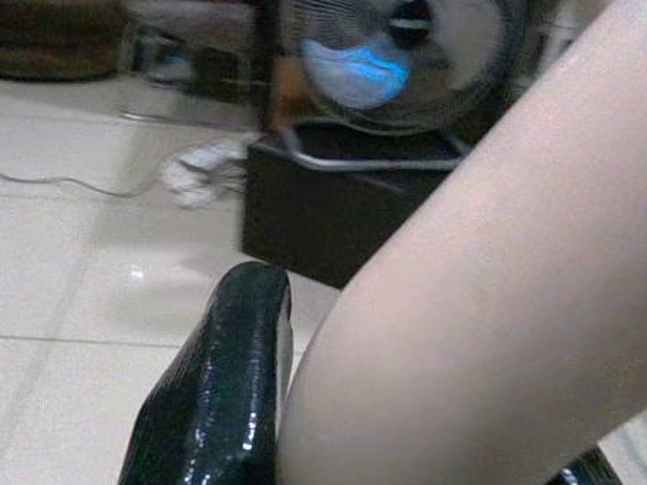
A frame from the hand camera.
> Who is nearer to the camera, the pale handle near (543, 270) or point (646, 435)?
The pale handle near (543, 270).
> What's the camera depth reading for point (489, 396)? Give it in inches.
2.8 inches.
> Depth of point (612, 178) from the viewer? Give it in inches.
2.6 inches.
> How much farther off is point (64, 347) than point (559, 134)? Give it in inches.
37.1 inches.
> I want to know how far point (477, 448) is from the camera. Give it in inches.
3.0 inches.
